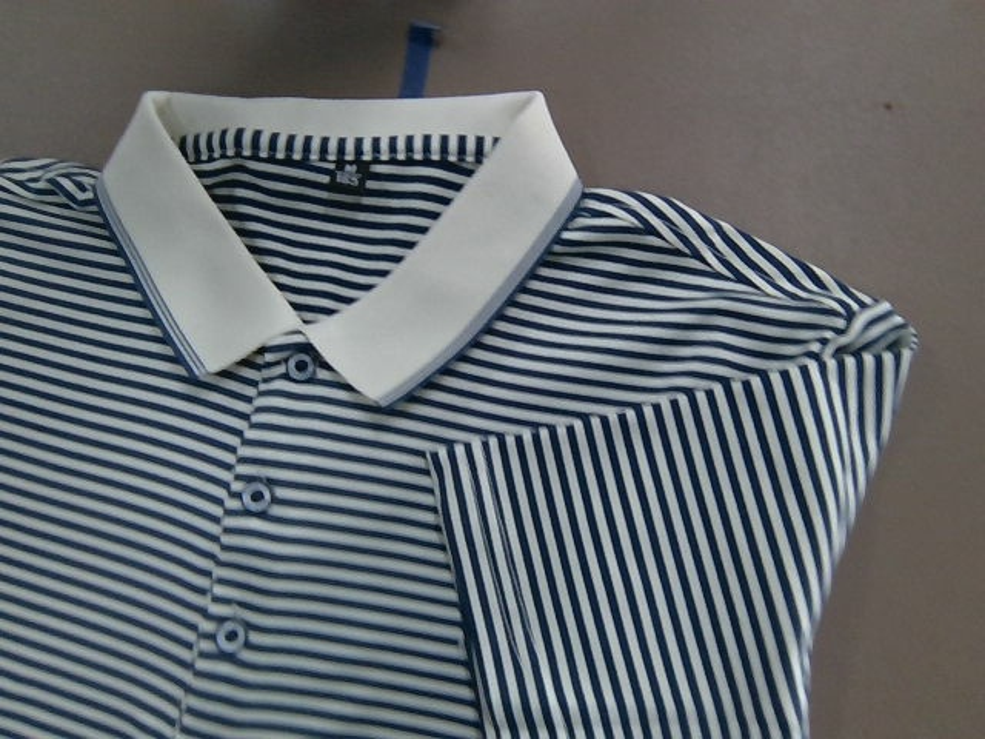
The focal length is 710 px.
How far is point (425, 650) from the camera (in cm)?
24.3
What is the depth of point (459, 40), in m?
0.29
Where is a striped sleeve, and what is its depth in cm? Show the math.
Position in the image: (644, 553)
Endpoints: (461, 598), (853, 517)
Size in the image = sqrt((853 - 461)^2 + (598 - 517)^2) = 400 px
Actual size: about 13.6 cm
Depth = focal length * actual size / size in the image = 710 * 13.6 / 400 = 24.1 cm
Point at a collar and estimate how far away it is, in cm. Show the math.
Position in the image: (217, 307)
Endpoints: (123, 248), (544, 248)
Size in the image = 544 - 123 = 421 px
Actual size: about 16.2 cm
Depth = focal length * actual size / size in the image = 710 * 16.2 / 421 = 27.3 cm
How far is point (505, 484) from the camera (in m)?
0.25
